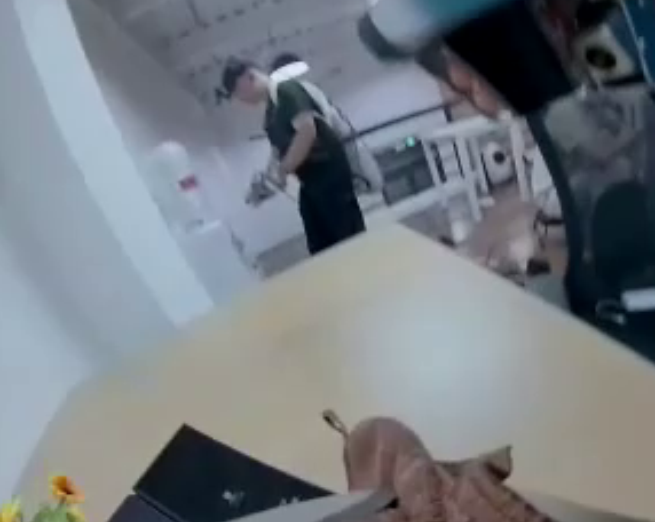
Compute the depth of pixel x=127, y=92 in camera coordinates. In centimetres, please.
254.1 centimetres.

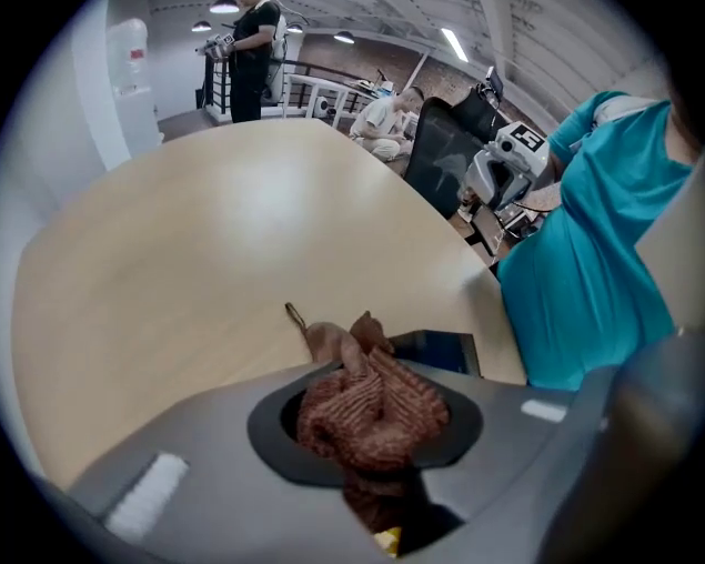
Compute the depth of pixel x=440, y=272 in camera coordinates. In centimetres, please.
29.6 centimetres.

